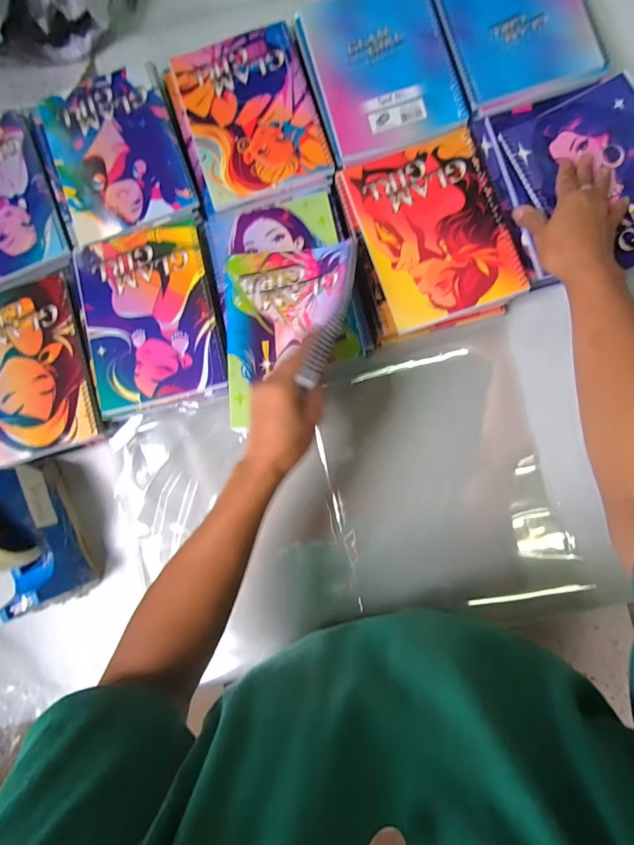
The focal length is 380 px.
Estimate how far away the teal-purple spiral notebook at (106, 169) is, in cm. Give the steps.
Endpoints: (87, 79), (136, 228)
Real size ~ 18.6 cm
Size in pixels = sqrt((136 - 87)**2 + (228 - 79)**2) = 157 px
Distance = focal length * real size / size in pixels = 380 * 18.6 / 157 = 45.0 cm
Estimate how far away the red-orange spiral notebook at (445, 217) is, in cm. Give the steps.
Endpoints: (400, 150), (466, 314)
Real size ~ 19.5 cm
Size in pixels = sqrt((466 - 400)**2 + (314 - 150)**2) = 177 px
Distance = focal length * real size / size in pixels = 380 * 19.5 / 177 = 41.9 cm
